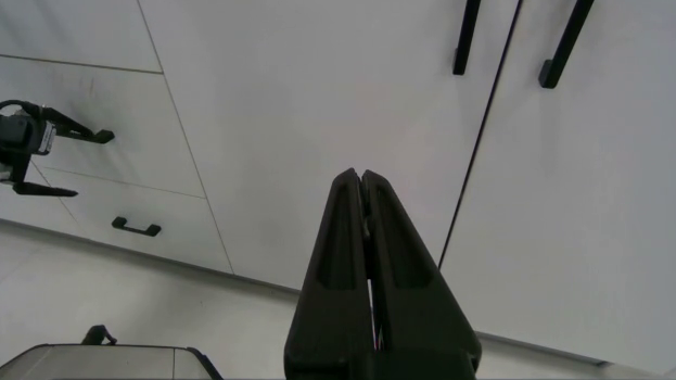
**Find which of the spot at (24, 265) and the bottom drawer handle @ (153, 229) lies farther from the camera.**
The spot at (24, 265).

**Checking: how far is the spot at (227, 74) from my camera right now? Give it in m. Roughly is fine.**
0.41 metres.

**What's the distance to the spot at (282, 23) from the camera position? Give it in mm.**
353 millimetres.

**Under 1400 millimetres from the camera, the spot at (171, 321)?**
Yes.

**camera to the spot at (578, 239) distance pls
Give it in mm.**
413 millimetres.

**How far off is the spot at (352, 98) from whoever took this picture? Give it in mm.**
384 millimetres.

